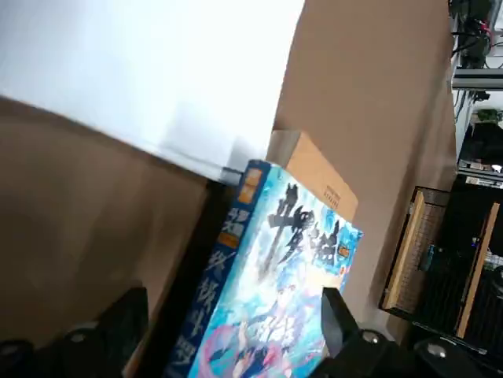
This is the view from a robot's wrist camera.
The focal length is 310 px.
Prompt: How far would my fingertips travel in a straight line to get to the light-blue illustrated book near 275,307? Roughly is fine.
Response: Roughly 3 cm.

